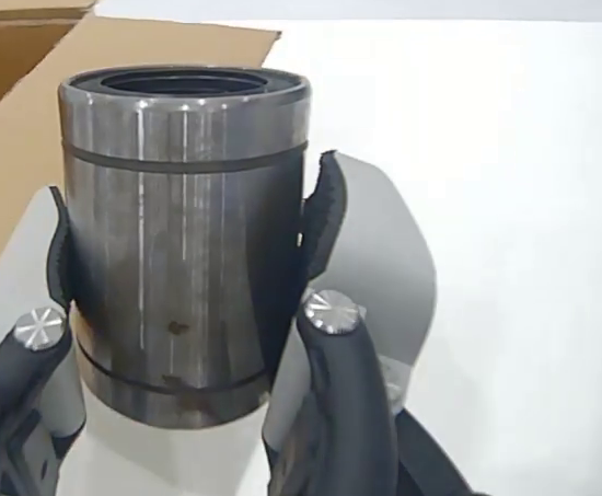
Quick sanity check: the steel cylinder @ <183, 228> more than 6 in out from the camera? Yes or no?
No.

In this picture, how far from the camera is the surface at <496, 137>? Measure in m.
Approximately 0.40 m.

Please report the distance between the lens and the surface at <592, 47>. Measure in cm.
Approximately 45 cm.

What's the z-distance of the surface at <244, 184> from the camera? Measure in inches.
Approximately 4 in.

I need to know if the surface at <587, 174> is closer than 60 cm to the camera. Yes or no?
Yes.

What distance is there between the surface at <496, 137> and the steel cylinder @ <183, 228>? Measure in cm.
Approximately 35 cm.

